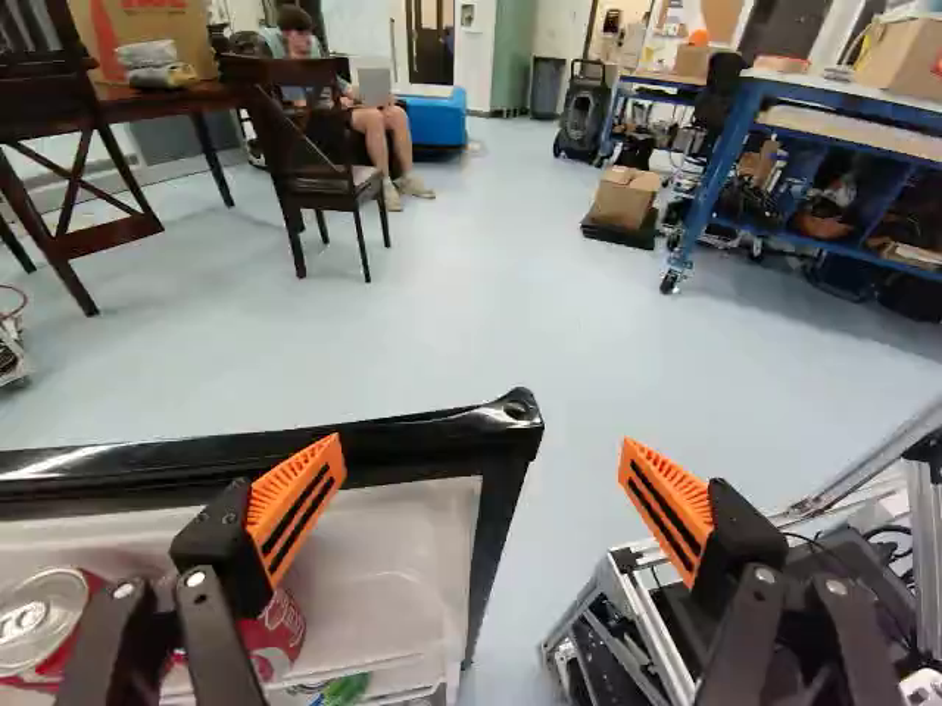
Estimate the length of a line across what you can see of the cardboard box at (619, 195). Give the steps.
Real size ≈ 36.5 cm
Edge pixels: (598, 187), (649, 206)
Apparent size = √((649 - 598)² + (206 - 187)²) = 54 px
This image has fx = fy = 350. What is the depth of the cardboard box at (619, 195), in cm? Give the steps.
Distance from the camera = focal length · real size / apparent size = 350 · 36.5 / 54 = 236.6 cm
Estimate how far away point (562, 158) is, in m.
4.18
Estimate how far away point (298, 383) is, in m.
1.25
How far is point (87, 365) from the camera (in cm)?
122.7
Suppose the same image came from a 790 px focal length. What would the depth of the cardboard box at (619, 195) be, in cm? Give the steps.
Distance from the camera = focal length · real size / apparent size = 790 · 36.5 / 54 = 534.0 cm
